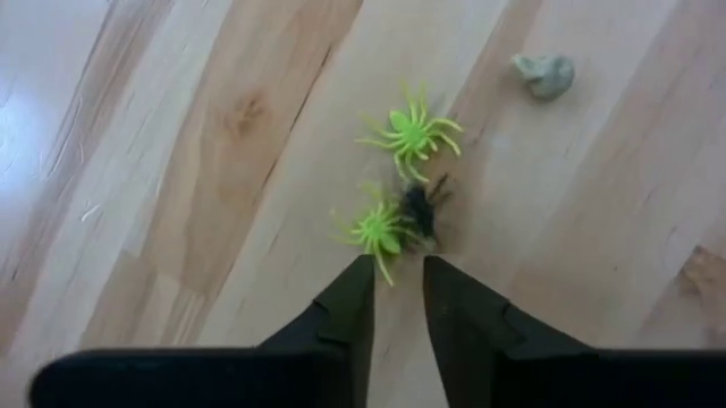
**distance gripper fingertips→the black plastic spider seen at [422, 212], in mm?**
25

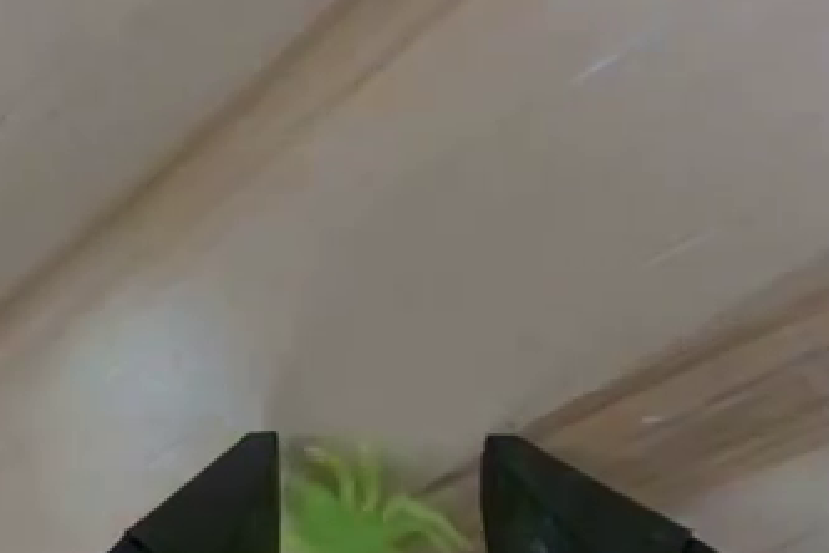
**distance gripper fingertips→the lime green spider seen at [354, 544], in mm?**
13

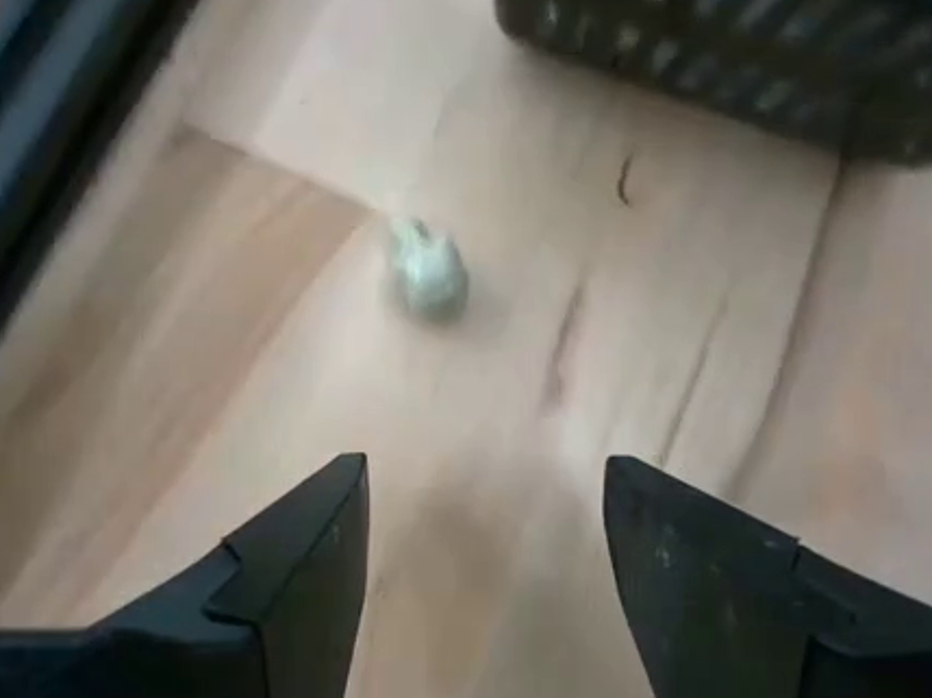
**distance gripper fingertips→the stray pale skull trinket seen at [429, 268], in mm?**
40

